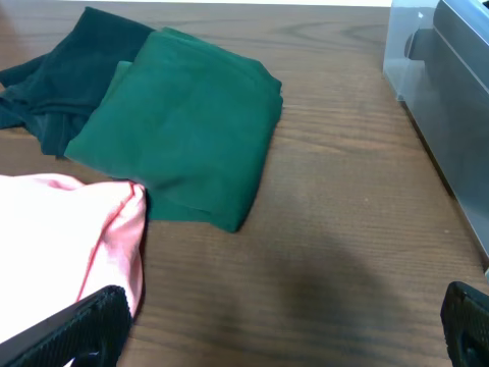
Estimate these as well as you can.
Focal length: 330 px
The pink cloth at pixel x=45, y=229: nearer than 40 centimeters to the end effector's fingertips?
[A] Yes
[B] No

[A] Yes

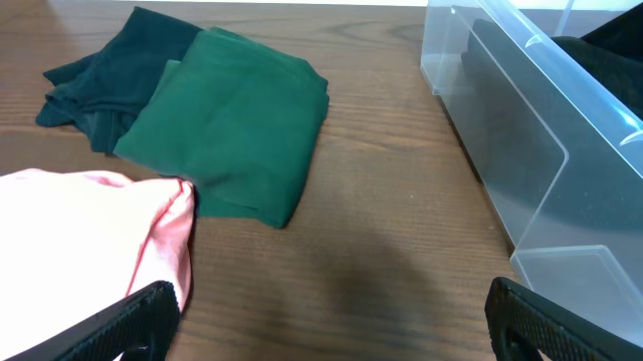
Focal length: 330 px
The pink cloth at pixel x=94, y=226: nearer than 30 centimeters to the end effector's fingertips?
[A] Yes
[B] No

[A] Yes

